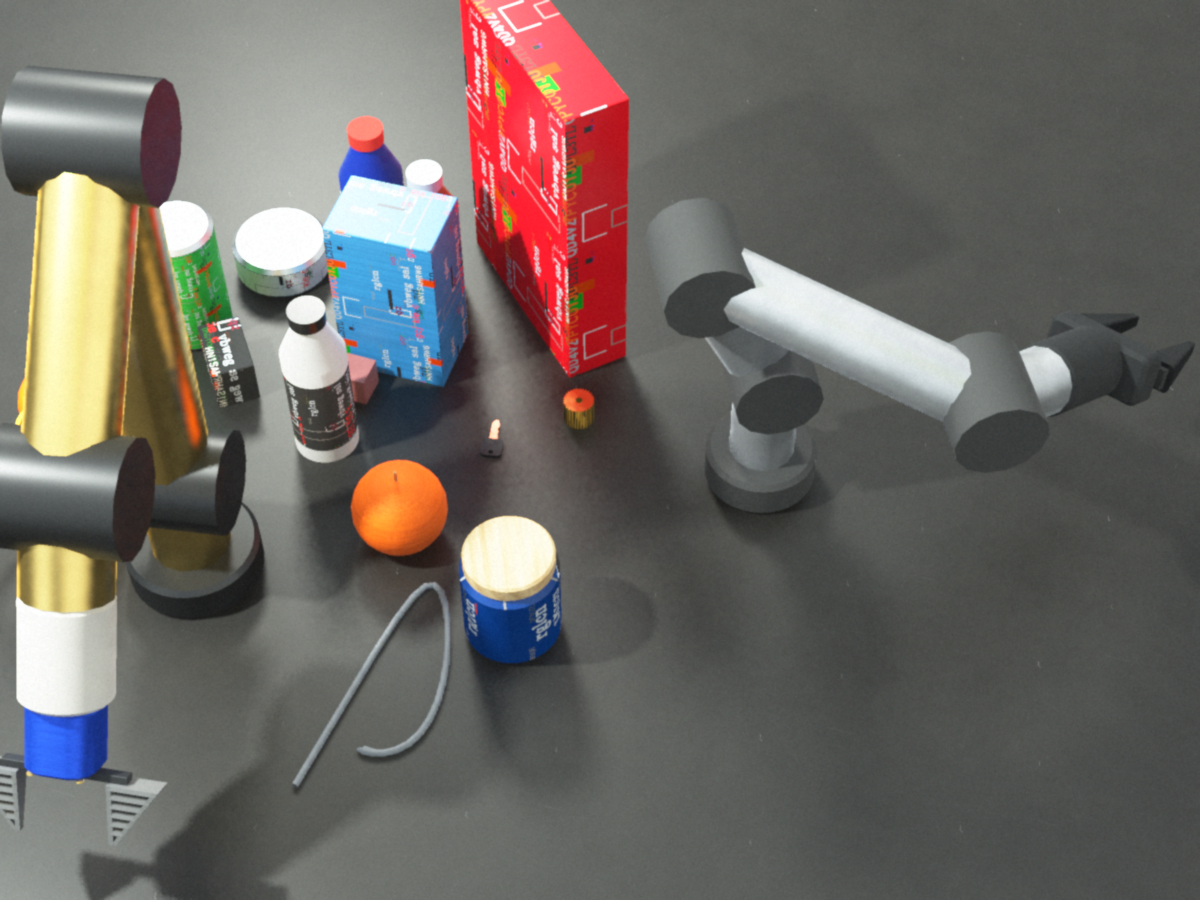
In this image, the depth of the cube at (362, 377) is roughly 167 cm.
The box at (398, 278) has a depth from the camera of 161 cm.
Along the camera's viewing axis, the can at (280, 252) is 175 cm out.
Pixel (613, 217) appears at a camera distance of 158 cm.
Seen from the camera, the gear at (578, 408) lies at a depth of 166 cm.
From the box at (398, 278) to the can at (280, 252) it is 19 cm.
